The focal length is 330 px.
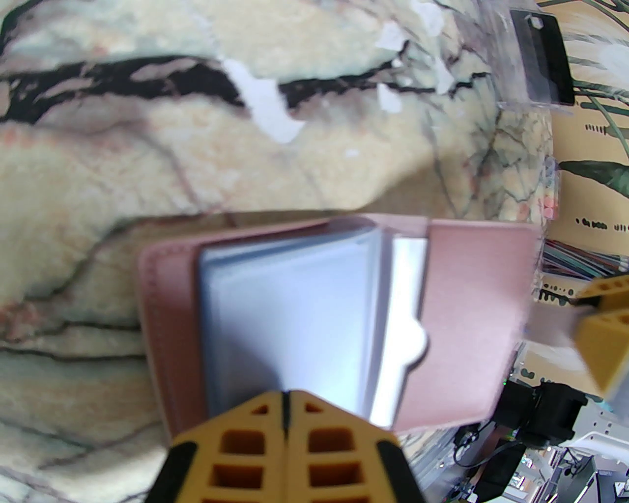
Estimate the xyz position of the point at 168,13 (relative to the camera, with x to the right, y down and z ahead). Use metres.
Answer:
(-0.029, -0.058, 0.063)

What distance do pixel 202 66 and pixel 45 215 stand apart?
5.2 cm

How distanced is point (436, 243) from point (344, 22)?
0.09 m

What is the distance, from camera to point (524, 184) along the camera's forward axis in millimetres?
262

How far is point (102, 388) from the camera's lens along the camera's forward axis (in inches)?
2.75

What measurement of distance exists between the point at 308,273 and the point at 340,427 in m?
0.04

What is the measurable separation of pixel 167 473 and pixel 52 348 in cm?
4.1

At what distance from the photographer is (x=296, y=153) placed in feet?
0.31

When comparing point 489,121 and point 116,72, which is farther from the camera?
point 489,121

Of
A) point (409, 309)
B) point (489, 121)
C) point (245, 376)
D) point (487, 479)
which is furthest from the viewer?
point (487, 479)

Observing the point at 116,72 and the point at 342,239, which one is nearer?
the point at 116,72

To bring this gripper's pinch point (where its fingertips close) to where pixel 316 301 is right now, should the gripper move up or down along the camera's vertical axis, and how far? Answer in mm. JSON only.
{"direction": "up", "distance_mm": 29}

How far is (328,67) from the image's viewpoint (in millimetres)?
95

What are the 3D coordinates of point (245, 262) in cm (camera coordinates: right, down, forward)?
(-0.9, 0.5, 7.7)

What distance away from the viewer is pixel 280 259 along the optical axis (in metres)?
0.08

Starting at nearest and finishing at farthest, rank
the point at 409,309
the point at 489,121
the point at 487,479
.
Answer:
the point at 409,309 < the point at 489,121 < the point at 487,479

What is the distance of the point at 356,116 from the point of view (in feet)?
0.35

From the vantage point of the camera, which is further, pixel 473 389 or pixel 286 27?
pixel 473 389

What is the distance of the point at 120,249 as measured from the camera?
0.227ft

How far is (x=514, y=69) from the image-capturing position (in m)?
0.19

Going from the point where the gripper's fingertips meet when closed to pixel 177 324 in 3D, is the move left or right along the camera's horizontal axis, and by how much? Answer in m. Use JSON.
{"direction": "left", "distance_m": 0.020}

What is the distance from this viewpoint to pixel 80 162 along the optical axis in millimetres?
60

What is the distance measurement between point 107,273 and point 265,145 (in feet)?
0.17

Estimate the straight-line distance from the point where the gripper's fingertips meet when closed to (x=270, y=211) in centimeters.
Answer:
5.4

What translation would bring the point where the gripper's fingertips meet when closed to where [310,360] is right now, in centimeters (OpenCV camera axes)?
(1.3, -0.9, 0.5)

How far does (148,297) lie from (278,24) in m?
0.08

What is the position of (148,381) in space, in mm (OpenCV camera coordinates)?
(-37, 38, 78)
